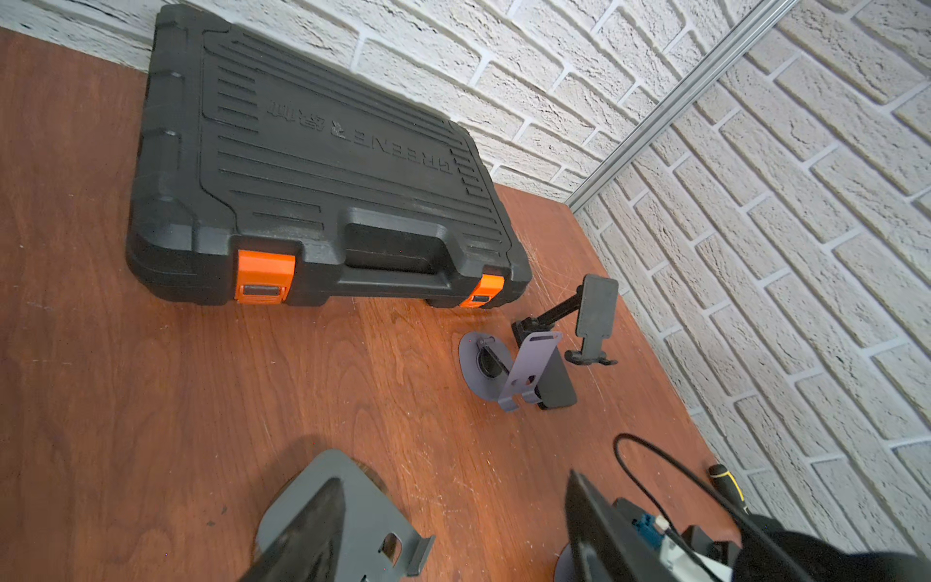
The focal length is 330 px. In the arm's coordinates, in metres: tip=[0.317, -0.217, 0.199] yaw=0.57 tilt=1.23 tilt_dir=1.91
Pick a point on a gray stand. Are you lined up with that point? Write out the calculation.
Gray stand: pixel (361, 494)
Spot straight below the gripper: (311, 545)
Error right in the picture: about 0.022 m
Error up in the picture: about 0.026 m
Picture right, in the arm's axes = (cos(yaw), sin(yaw)) = (cos(0.57), sin(0.57)) = (0.842, 0.540)
Picture up, in the arm's axes = (-sin(yaw), cos(yaw)) = (-0.540, 0.842)
Move = error right * picture right + error up * picture up = 0.022 * (0.842, 0.540) + 0.026 * (-0.540, 0.842) = (0.004, 0.034) m
New position = tip + move = (0.317, -0.217) + (0.004, 0.034) = (0.321, -0.183) m
Length of the move = sqrt(0.004^2 + 0.034^2) = 0.034 m
Lined up (within 0.02 m)? 0.034 >= 0.02, so no
